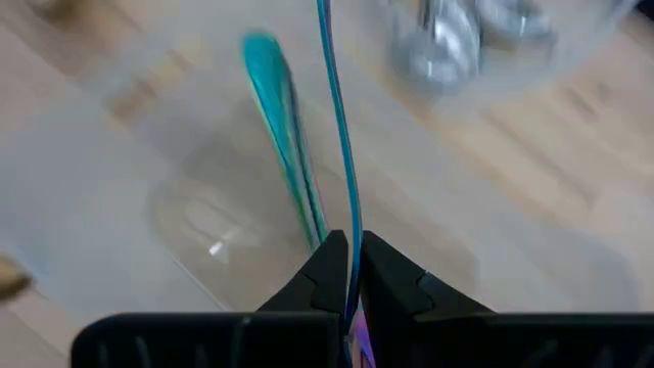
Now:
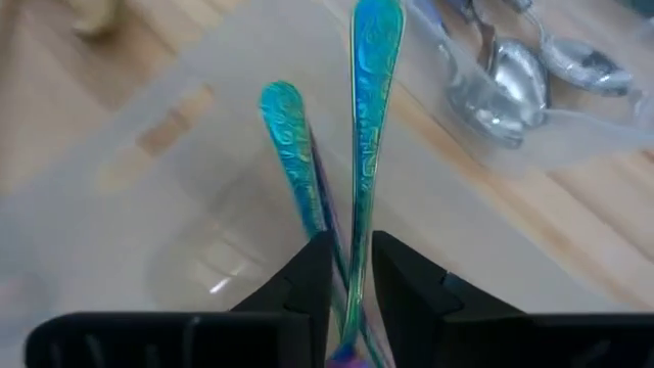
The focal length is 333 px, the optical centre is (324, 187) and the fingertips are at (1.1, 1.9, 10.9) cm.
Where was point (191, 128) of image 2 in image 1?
[161, 96]
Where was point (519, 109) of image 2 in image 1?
[456, 58]
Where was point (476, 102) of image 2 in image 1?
[417, 54]
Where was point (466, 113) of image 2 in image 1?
[411, 67]
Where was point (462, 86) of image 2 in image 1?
[403, 41]
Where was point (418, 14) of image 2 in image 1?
out of view
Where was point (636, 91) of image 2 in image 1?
[554, 34]
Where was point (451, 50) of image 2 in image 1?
[395, 8]
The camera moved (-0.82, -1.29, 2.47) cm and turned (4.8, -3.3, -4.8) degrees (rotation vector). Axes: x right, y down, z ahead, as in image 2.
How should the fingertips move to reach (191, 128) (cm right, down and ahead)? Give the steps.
Match in image 1: (161, 96)
Lens distortion: small
Corrected for the turn = (161, 96) rotated by (-4.8, 3.3, 4.8) degrees = (194, 115)
Disparity in y = 115 - 128 = -13 px
Pixels from centre = 115 - 187 = -72 px
Depth = (focal length · move down - pixels from centre · move ahead) / disparity = (333 · (-1.29) - (-72) · 2.47) / (-13) = (-429.57 - (-177.84)) / (-13) = -251.73 / (-13) = 19.4 cm
Right of the camera = (x - centre x) · depth / focal length = (191 - 324) · 19.4 / 333 = -7.7 cm
Down from the camera = (y - centre y) · depth / focal length = (128 - 187) · 19.4 / 333 = -3.4 cm
From the fingertips = (right, down, depth) - fingertips = (-7.7, -3.4, 19.4) - (1.1, 1.9, 10.9) = (-8.8, -5.3, 8.5) cm
If I closed now, would that point be between the fingertips? no
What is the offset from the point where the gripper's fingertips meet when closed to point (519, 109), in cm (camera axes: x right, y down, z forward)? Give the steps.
Match in image 1: (456, 58)
Lens distortion: small
Corrected for the turn = (456, 58) rotated by (-4.8, 3.3, 4.8) degrees = (484, 98)
Disparity in x = 484 - 519 = -35 px
Pixels from centre = 484 - 324 = 160 px
Depth = (focal length · move right - pixels from centre · move ahead) / disparity = (333 · (-0.82) - 160 · 2.47) / (-35) = (-273.06 - 395.2) / (-35) = -668.26 / (-35) = 19.1 cm
Right of the camera = (x - centre x) · depth / focal length = (519 - 324) · 19.1 / 333 = 11.2 cm
Down from the camera = (y - centre y) · depth / focal length = (109 - 187) · 19.1 / 333 = -4.5 cm
From the fingertips = (right, down, depth) - fingertips = (11.2, -4.5, 19.1) - (1.1, 1.9, 10.9) = (10.1, -6.4, 8.2) cm
If I closed now, would that point be between the fingertips? no
